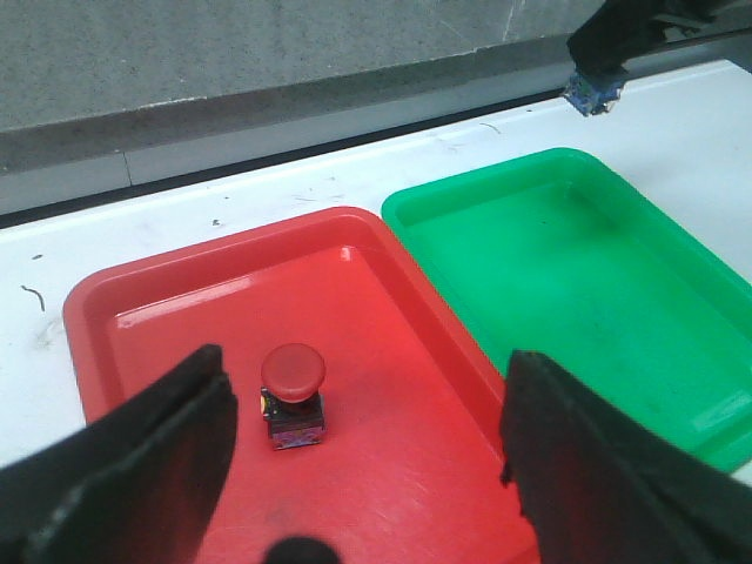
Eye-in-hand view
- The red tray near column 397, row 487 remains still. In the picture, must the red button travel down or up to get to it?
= down
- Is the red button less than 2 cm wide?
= No.
